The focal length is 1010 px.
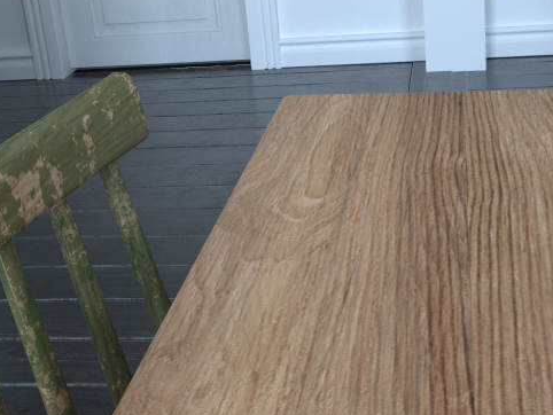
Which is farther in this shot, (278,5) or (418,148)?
(278,5)

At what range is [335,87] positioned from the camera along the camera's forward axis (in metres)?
3.72

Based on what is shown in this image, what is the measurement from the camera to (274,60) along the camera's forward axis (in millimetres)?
4051

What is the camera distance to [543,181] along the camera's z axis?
77 cm

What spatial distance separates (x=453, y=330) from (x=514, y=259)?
0.33 ft

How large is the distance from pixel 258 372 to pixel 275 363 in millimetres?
11

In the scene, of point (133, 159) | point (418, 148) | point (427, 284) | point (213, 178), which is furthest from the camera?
point (133, 159)

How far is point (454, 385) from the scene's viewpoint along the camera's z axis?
522 mm

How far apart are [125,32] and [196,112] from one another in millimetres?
808

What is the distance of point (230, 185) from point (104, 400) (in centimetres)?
110

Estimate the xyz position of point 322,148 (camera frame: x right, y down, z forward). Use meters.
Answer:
(0.04, -0.05, 0.88)

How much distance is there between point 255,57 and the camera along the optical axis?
4.06 meters

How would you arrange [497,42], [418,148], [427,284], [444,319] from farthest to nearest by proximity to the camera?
[497,42], [418,148], [427,284], [444,319]

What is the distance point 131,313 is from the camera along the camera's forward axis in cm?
219

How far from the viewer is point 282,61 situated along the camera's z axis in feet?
13.3

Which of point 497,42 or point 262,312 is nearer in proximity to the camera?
point 262,312

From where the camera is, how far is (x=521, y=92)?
100cm

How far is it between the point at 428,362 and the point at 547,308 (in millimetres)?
92

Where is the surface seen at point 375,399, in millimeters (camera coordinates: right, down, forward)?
(51, 98, 516)

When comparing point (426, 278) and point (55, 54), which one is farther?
point (55, 54)

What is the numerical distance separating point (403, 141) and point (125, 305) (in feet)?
4.73

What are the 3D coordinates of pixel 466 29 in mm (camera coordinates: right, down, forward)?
(704, -661, 3706)

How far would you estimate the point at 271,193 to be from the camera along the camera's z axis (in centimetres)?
79
